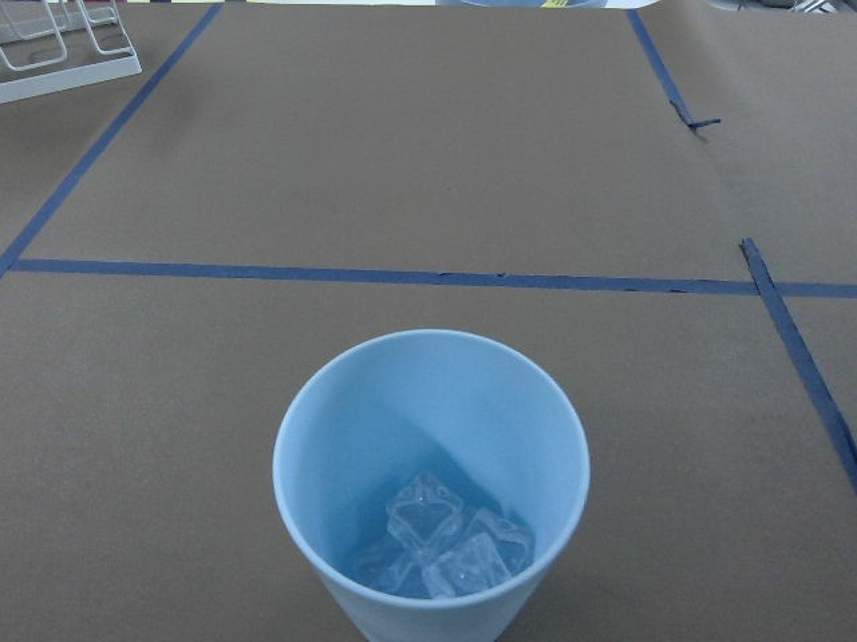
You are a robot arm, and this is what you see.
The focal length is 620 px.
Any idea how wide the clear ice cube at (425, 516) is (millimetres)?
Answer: 22 millimetres
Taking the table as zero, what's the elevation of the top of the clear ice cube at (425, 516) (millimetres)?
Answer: 37 millimetres
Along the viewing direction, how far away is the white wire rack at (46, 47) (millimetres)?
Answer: 531 millimetres
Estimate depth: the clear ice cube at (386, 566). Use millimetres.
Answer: 195 millimetres
